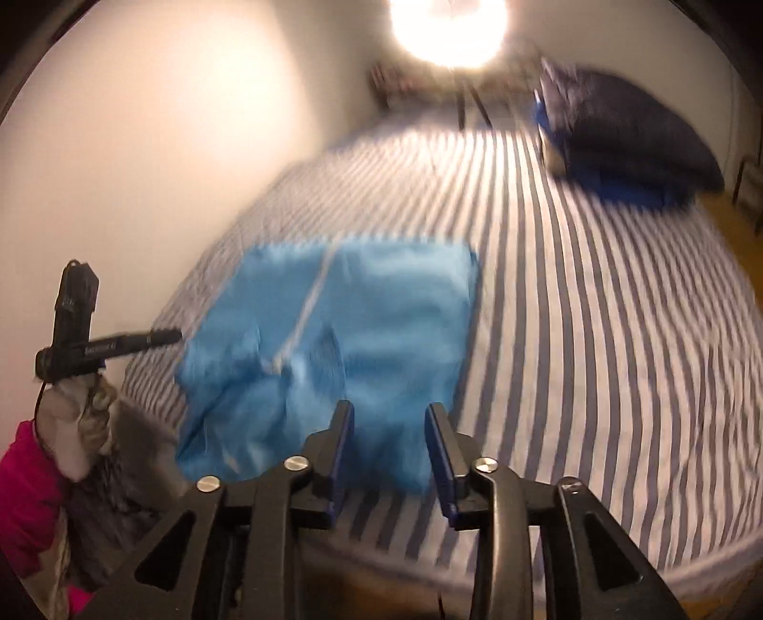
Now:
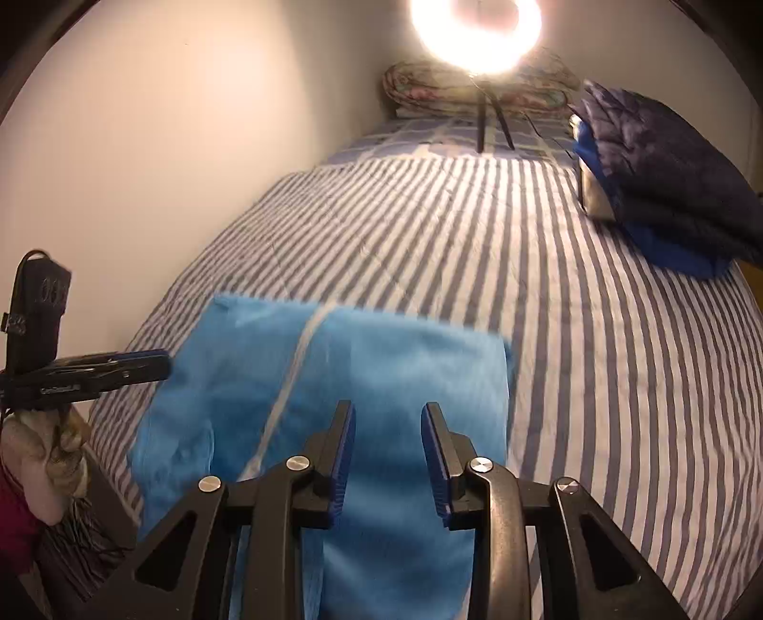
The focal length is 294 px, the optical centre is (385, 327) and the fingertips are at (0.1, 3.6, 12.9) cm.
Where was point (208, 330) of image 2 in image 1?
[248, 271]
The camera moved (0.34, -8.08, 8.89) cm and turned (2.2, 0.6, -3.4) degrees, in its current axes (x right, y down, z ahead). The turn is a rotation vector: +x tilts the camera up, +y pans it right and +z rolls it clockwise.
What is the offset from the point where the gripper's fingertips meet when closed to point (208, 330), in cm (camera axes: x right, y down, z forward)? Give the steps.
In image 1: (248, 271)
Lens distortion: too large to triangulate
Estimated depth: about 24.5 cm
Right of the camera: about -17.0 cm
Down from the camera: about 0.2 cm
Offset = (right, down, depth) - fingertips = (-17.0, 0.2, 24.5) - (0.1, 3.6, 12.9) = (-17.1, -3.4, 11.6) cm
If I closed now, would that point be between the fingertips? no
